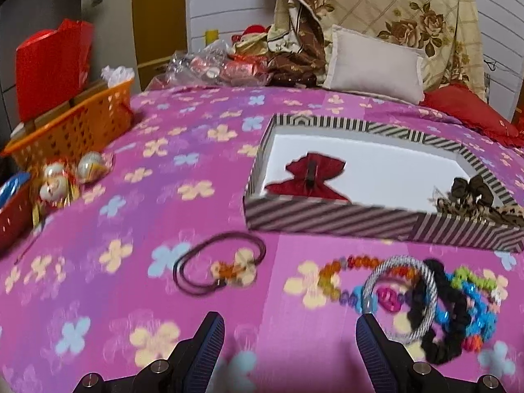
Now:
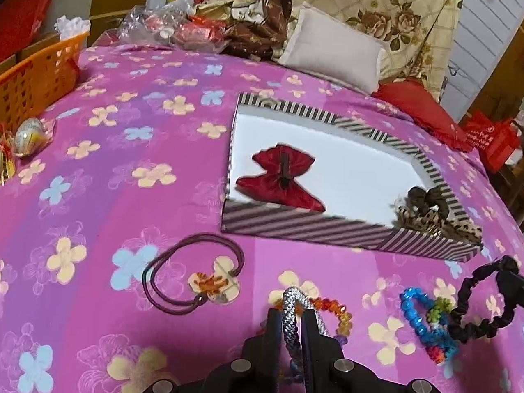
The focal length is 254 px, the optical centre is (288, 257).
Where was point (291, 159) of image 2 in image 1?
[320, 164]
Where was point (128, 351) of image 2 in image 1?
[150, 324]
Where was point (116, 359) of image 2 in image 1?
[138, 330]
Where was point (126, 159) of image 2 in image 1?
[173, 180]
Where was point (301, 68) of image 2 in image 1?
[346, 90]
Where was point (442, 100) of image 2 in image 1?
[490, 100]
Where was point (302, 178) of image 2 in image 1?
[332, 182]
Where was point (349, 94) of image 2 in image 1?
[392, 105]
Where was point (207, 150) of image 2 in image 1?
[245, 167]
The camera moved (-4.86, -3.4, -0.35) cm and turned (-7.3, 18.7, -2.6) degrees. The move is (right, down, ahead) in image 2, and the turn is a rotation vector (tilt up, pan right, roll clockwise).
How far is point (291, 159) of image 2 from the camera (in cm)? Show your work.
Match in image 1: (320, 164)
Lens distortion: too large to triangulate
Estimated depth: about 25.4 cm
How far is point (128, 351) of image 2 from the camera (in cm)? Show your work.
Match in image 1: (150, 324)
Lens distortion: too large to triangulate
Estimated depth: about 12.6 cm
